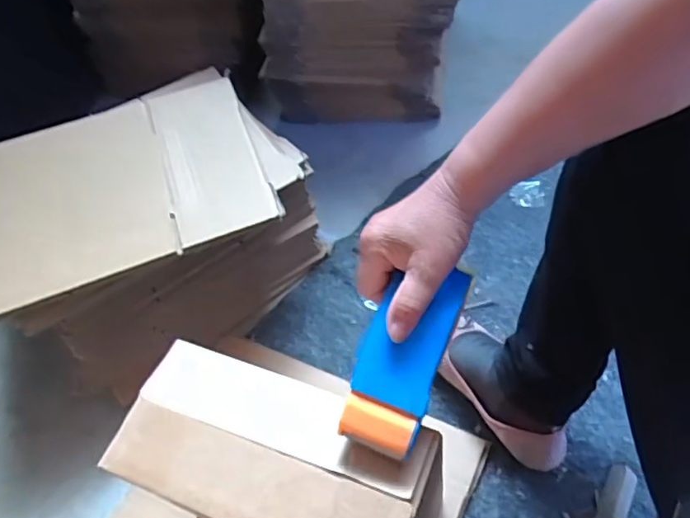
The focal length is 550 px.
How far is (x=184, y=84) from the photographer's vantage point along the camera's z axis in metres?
0.880

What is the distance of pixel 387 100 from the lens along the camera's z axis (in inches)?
39.64

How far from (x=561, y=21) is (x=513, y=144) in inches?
52.89

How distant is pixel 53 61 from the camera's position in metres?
1.061

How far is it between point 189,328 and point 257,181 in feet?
0.821

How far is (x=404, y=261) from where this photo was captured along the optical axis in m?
0.416

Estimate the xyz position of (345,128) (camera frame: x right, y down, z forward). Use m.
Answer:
(0.003, -0.259, 1.101)

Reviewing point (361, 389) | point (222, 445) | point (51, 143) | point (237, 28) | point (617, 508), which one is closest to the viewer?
point (361, 389)

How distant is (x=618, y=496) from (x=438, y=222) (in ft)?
1.455

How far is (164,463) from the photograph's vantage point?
474mm

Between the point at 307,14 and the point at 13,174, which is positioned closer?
the point at 13,174

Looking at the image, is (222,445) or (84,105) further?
(84,105)

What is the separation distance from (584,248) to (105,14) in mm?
976

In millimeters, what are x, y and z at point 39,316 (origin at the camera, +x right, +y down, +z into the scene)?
(-358, 67, 673)

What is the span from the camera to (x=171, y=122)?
803mm

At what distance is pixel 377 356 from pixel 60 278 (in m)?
0.435

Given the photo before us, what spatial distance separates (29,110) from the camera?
103.7 centimetres

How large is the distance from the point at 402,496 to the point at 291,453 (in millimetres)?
95

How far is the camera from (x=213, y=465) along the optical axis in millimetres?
462

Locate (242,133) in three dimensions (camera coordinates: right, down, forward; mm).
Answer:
(-142, -176, 785)

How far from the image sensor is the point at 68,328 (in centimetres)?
72.5

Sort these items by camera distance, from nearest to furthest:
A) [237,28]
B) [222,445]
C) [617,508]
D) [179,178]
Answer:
[222,445]
[617,508]
[179,178]
[237,28]

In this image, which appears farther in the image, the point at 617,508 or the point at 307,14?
the point at 307,14
